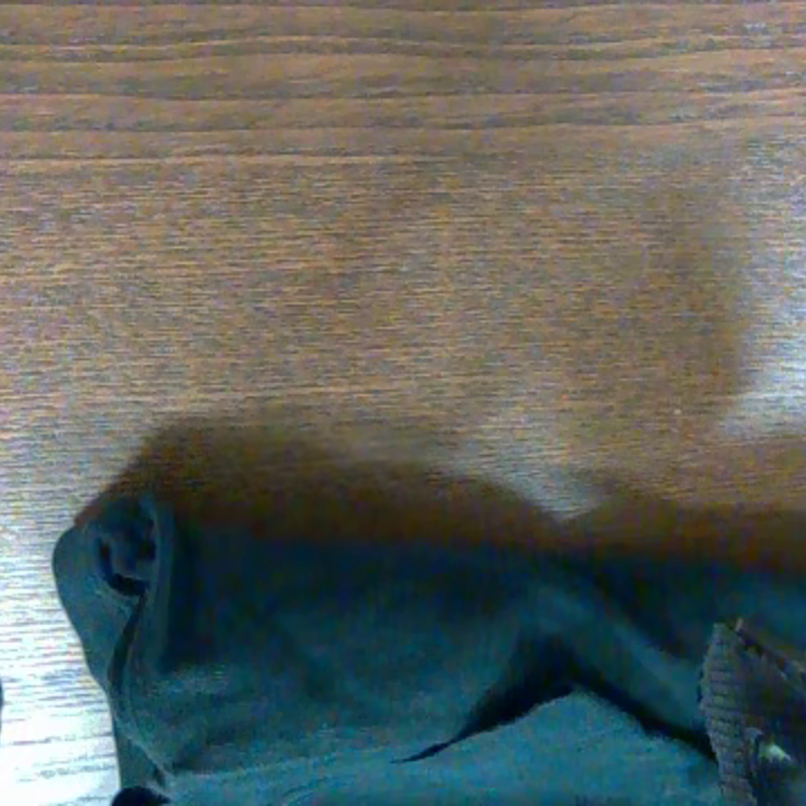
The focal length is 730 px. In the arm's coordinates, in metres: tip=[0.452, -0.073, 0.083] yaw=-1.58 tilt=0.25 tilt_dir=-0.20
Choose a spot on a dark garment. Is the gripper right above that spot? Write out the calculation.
Dark garment: pixel (325, 672)
Where the gripper would land: (336, 466)
Offset right in the image ≈ -0.003 m
Offset up in the image ≈ -0.047 m
Image right, in the arm's axes = (cos(yaw), sin(yaw)) = (cos(-1.58), sin(-1.58)) = (-0.009, -1.000)
Image up, in the arm's axes = (-sin(yaw), cos(yaw)) = (1.000, -0.009)
Move = offset right × image right + offset up × image up = -0.003 × (-0.009, -1.000) + (-0.047) × (1.000, -0.009) = (-0.047, 0.003) m
Target = tip + move = (0.452, -0.073) + (-0.047, 0.003) = (0.405, -0.070) m
Length of the move = √((-0.047)² + 0.003²) = 0.047 m
Lined up (within 0.02 m)? 0.047 ≥ 0.02, so no
